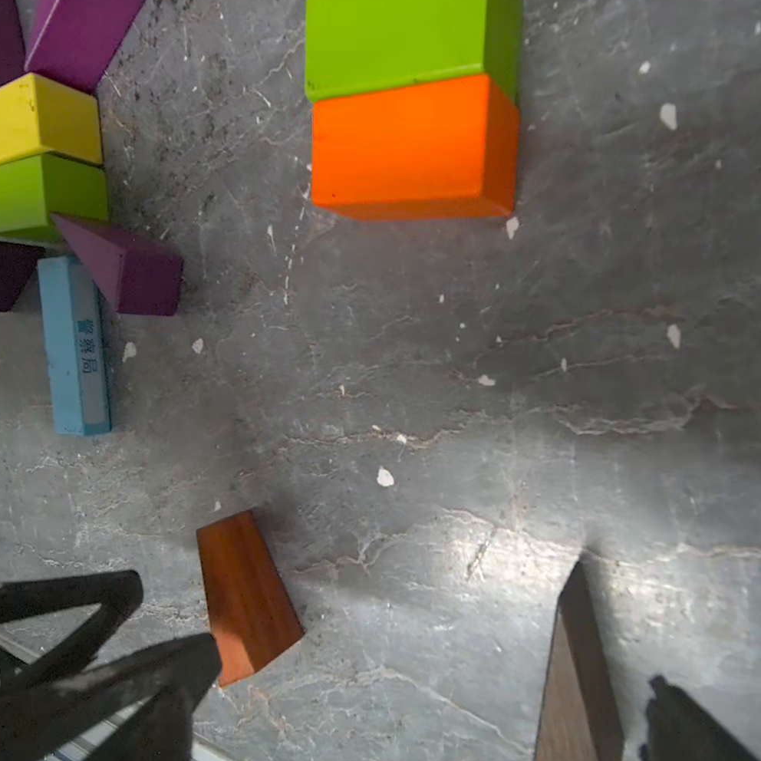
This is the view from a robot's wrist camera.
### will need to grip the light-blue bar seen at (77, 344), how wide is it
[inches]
1.2in

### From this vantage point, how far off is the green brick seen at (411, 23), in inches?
5.7in

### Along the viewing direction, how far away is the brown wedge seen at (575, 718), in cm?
14.6cm

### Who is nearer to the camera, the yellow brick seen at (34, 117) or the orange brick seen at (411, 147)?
the orange brick

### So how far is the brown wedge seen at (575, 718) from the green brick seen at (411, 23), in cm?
18.8cm

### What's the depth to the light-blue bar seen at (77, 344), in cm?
26.5cm

